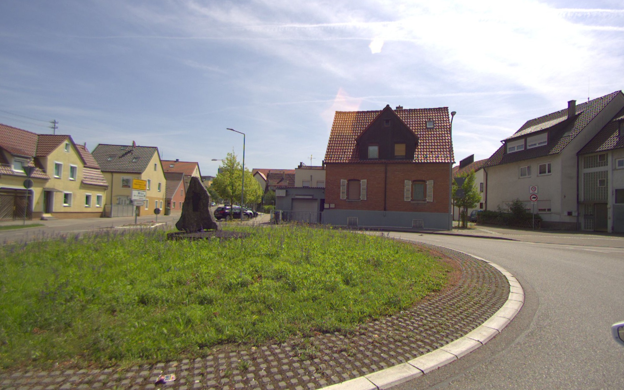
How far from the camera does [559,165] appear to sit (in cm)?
2675

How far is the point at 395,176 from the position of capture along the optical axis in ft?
78.9

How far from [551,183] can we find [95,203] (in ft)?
145

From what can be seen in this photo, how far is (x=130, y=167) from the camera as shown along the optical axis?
135 feet

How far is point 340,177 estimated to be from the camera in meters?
25.0

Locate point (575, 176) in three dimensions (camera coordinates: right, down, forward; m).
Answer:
(22.16, -1.48, 26.92)

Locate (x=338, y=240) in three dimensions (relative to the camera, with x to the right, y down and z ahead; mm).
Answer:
(725, 1184, 8773)

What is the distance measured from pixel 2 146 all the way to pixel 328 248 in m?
30.1

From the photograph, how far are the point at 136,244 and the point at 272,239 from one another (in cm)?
318

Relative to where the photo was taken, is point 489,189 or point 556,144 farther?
point 489,189

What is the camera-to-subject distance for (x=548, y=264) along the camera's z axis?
802cm

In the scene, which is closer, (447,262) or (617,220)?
(447,262)

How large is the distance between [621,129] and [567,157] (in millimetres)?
3708

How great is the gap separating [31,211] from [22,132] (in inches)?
273

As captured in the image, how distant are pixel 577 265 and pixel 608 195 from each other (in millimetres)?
23088

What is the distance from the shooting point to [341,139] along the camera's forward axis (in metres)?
26.7

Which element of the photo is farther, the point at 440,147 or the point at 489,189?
the point at 489,189

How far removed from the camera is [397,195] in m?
24.0

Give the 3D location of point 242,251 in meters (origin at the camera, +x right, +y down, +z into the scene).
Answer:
(-1.42, 1.10, 6.59)

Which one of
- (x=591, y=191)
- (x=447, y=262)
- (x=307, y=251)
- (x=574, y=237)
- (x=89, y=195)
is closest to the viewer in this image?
(x=307, y=251)

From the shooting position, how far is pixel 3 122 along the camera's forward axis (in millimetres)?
27082

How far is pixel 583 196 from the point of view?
87.1ft

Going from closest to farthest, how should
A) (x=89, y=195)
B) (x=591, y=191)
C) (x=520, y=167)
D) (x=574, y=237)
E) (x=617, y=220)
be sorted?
(x=574, y=237)
(x=617, y=220)
(x=591, y=191)
(x=520, y=167)
(x=89, y=195)
